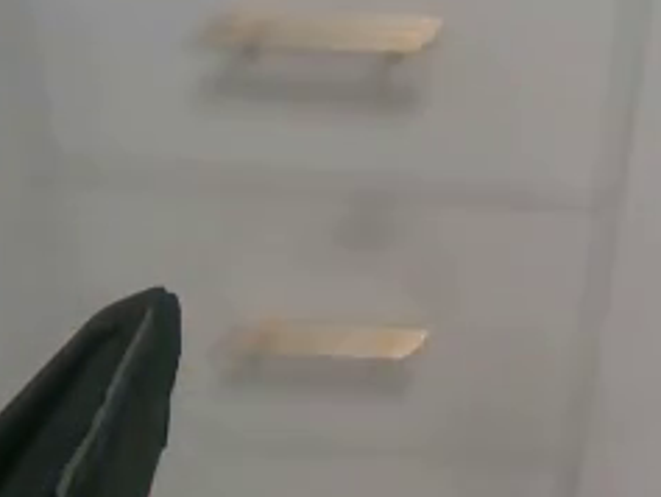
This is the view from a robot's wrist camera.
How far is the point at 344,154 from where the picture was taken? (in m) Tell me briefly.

Approximately 0.657 m.

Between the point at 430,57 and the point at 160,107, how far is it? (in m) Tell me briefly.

My estimate is 0.188 m.

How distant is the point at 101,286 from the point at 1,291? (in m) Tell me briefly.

Looks like 0.081 m.

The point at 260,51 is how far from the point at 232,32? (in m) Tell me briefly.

roughly 0.021 m

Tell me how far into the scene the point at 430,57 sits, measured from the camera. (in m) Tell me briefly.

0.621 m.

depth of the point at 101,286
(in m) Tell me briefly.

It's roughly 0.730 m from the lens.

